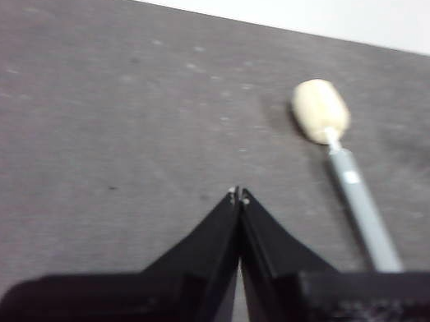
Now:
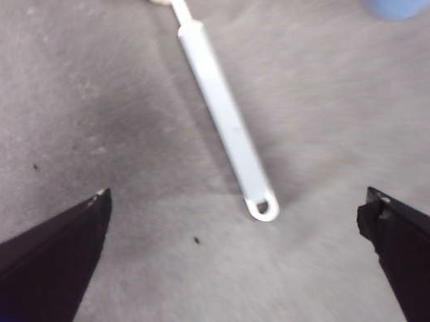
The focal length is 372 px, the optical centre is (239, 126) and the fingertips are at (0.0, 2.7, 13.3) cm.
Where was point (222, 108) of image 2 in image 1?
[363, 208]
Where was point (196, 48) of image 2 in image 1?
[344, 164]
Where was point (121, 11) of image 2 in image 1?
[284, 137]
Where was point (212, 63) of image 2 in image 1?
[356, 178]
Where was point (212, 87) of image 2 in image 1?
[355, 191]
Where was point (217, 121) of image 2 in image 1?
[358, 215]
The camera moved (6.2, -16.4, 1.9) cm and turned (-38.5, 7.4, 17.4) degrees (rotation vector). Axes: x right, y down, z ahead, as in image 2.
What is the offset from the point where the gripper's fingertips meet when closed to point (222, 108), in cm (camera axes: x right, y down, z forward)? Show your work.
Same point in image 1: (363, 208)
Lens distortion: small
With the camera's turn undone = (363, 208) rotated by (38.5, -7.4, -17.4) degrees = (301, -90)
Shift in y = -90 - 108 = -198 px
Pixels from centre = -90 - 126 = -216 px
Depth = (focal length * move down - pixels from centre * move ahead) / shift = (372 * (-16.4) - (-216) * 1.9) / (-198) = (-6100.8 - (-410.4)) / (-198) = -5690.4 / (-198) = 28.7 cm
Right of the camera = (x - centre x) * depth / focal length = (222 - 239) * 28.7 / 372 = -1.3 cm
Down from the camera = (y - centre y) * depth / focal length = (108 - 126) * 28.7 / 372 = -1.4 cm
From the fingertips = (right, down, depth) - fingertips = (-1.3, -1.4, 28.7) - (0.0, 2.7, 13.3) = (-1.3, -4.1, 15.4) cm
Is that point where the fingertips would close? no
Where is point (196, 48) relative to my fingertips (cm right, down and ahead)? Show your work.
Same point in image 1: (344, 164)
Lens distortion: small
With the camera's turn undone = (344, 164) rotated by (38.5, -7.4, -17.4) degrees = (273, -140)
Shift in y = -140 - 48 = -188 px
Pixels from centre = -140 - 126 = -266 px
Depth = (focal length * move down - pixels from centre * move ahead) / shift = (372 * (-16.4) - (-266) * 1.9) / (-188) = (-6100.8 - (-505.4)) / (-188) = -5595.4 / (-188) = 29.8 cm
Right of the camera = (x - centre x) * depth / focal length = (196 - 239) * 29.8 / 372 = -3.4 cm
Down from the camera = (y - centre y) * depth / focal length = (48 - 126) * 29.8 / 372 = -6.2 cm
From the fingertips = (right, down, depth) - fingertips = (-3.4, -6.2, 29.8) - (0.0, 2.7, 13.3) = (-3.4, -8.9, 16.5) cm
Is that point where the fingertips would close? no
